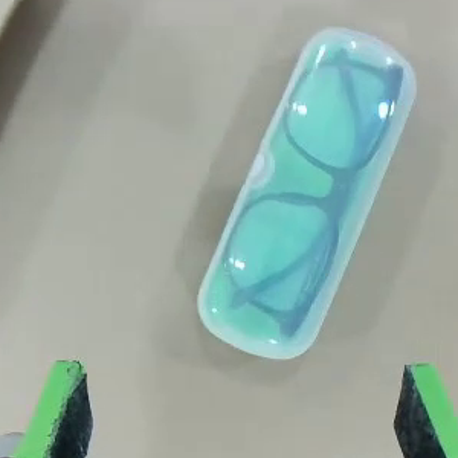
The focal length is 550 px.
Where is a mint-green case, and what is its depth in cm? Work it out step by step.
Location: (307, 194)
Edge pixels: (243, 350), (372, 36)
Span in pixels = √((372 − 243)² + (350 − 36)²) = 339 px
Real span ≈ 17.0 cm
Distance = focal length × real span / span in pixels = 550 × 17.0 / 339 = 27.6 cm
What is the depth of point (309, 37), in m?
0.273
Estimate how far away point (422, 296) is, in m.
0.291
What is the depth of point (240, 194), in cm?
27.1
